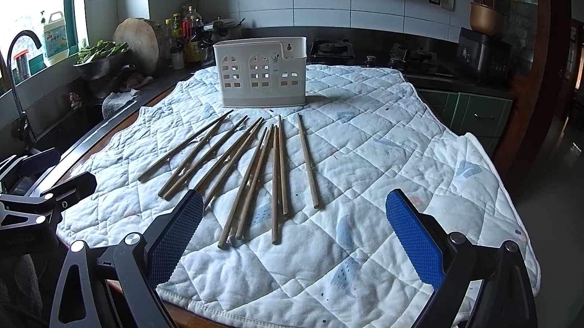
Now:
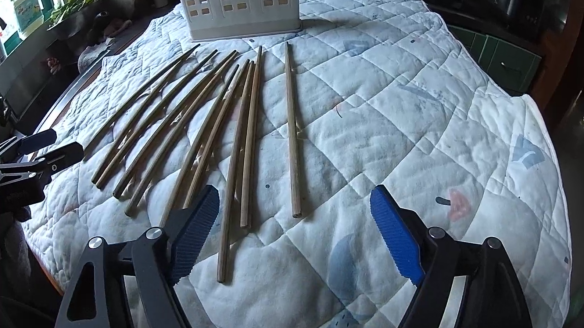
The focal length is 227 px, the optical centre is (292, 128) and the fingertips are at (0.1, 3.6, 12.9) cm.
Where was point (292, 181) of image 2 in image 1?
[312, 191]
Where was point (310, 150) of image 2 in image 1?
[319, 177]
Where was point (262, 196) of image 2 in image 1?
[294, 200]
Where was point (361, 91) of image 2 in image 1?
[349, 145]
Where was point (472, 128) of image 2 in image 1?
[424, 161]
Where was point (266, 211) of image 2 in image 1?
[297, 207]
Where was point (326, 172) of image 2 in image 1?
[330, 187]
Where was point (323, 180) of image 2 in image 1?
[329, 191]
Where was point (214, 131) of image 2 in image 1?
[258, 167]
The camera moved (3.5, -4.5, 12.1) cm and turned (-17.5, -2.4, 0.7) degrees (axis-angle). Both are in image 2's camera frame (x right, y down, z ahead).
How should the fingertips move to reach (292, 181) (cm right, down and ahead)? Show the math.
In image 1: (312, 191)
Lens distortion: small
Corrected for the turn = (312, 191) rotated by (17.5, 2.4, -0.7) degrees = (321, 120)
Parallax in y = 120 − 181 = -61 px
Pixels from centre = 120 − 128 = -8 px
Depth = (focal length × move down − pixels from centre × move ahead) / parallax = (227 × (-4.5) − (-8) × 12.1) / (-61) = (-1021.5 − (-96.8)) / (-61) = -924.7 / (-61) = 15.2 cm
Right of the camera = (x − centre x) × depth / focal length = (292 − 292) × 15.2 / 227 = 0.0 cm
Down from the camera = (y − centre y) × depth / focal length = (181 − 128) × 15.2 / 227 = 3.5 cm
Offset = (right, down, depth) − fingertips = (0.0, 3.5, 15.2) − (0.1, 3.6, 12.9) = (-0.1, -0.1, 2.3) cm
Between the fingers? no
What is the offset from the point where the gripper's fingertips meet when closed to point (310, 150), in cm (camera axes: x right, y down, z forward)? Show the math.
In image 1: (319, 177)
Lens distortion: small
Corrected for the turn = (319, 177) rotated by (17.5, 2.4, -0.7) degrees = (328, 107)
Parallax in y = 107 − 150 = -43 px
Pixels from centre = 107 − 128 = -21 px
Depth = (focal length × move down − pixels from centre × move ahead) / parallax = (227 × (-4.5) − (-21) × 12.1) / (-43) = (-1021.5 − (-254.1)) / (-43) = -767.4 / (-43) = 17.8 cm
Right of the camera = (x − centre x) × depth / focal length = (310 − 292) × 17.8 / 227 = 1.4 cm
Down from the camera = (y − centre y) × depth / focal length = (150 − 128) × 17.8 / 227 = 1.7 cm
Offset = (right, down, depth) − fingertips = (1.4, 1.7, 17.8) − (0.1, 3.6, 12.9) = (1.3, -1.9, 4.9) cm
Between the fingers? no
